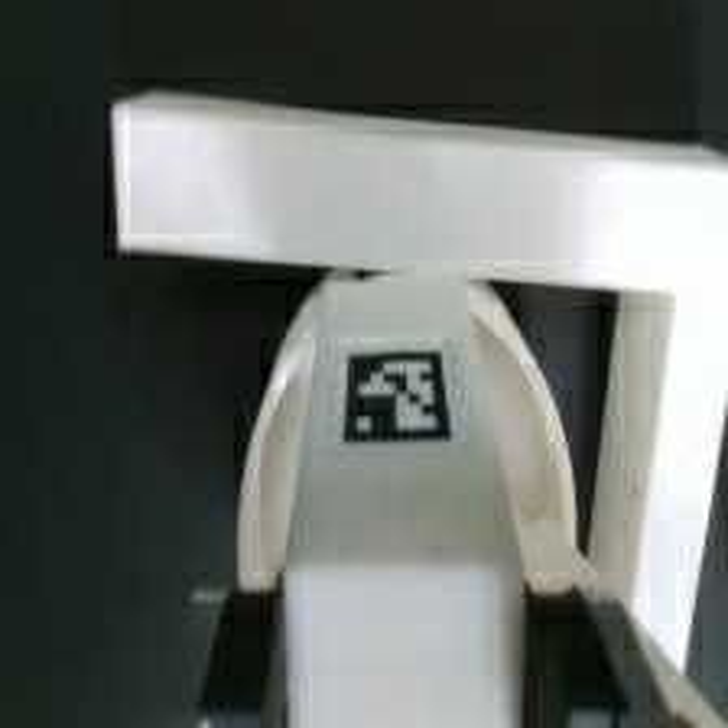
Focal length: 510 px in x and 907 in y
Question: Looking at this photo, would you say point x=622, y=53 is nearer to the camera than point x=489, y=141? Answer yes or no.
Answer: no

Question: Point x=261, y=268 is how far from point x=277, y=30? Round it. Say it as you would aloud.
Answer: four centimetres

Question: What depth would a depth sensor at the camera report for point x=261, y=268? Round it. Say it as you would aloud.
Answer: seventeen centimetres

